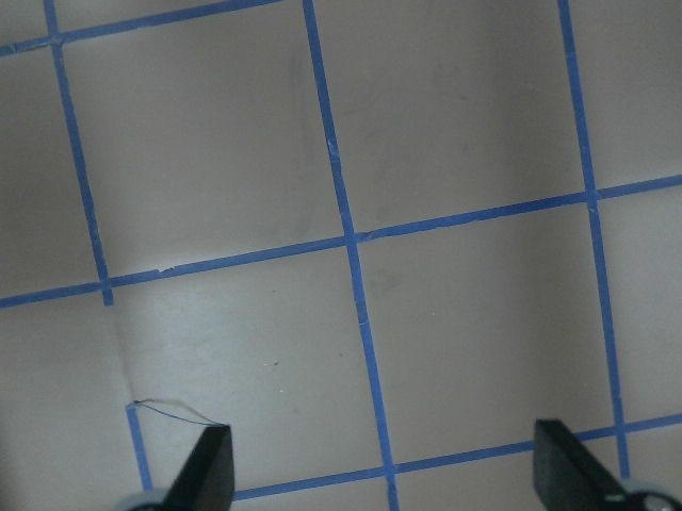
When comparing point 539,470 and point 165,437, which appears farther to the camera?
point 165,437

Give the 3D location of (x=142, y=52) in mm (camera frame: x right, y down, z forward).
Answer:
(-191, -194, 471)

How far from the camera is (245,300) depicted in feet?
1.61

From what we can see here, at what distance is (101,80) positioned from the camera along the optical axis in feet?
1.55

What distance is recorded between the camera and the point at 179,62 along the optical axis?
18.59 inches

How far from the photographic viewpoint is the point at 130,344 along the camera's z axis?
0.49m

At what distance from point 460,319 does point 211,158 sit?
292mm

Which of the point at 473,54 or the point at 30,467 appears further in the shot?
the point at 30,467

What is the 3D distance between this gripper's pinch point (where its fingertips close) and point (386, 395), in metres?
0.35

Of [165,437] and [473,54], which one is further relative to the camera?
[165,437]

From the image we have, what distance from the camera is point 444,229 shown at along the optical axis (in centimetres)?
48.6

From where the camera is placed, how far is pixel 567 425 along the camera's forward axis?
50.3cm

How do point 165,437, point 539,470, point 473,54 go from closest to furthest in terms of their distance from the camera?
point 539,470, point 473,54, point 165,437

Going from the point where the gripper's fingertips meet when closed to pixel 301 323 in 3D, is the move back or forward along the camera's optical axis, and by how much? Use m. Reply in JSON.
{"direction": "forward", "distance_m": 0.334}

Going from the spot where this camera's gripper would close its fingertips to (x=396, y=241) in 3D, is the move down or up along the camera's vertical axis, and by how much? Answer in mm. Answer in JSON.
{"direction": "up", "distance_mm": 72}

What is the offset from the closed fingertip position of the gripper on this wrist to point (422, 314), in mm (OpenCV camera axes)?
(67, 1, 334)

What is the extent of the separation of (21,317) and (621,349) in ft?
1.97

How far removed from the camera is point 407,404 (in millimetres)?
501

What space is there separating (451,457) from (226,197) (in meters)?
0.35

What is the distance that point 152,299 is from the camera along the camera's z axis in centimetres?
49.2

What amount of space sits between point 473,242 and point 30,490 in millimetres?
520

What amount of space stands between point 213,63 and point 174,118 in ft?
0.21

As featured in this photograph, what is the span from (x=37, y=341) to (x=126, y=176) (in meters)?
0.19

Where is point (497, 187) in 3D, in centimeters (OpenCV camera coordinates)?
(15.0, -6.6, 48.3)

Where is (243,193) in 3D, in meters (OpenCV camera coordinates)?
(-0.097, -0.061, 0.483)

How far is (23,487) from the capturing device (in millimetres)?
508

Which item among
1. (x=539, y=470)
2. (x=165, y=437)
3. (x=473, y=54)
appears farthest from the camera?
(x=165, y=437)
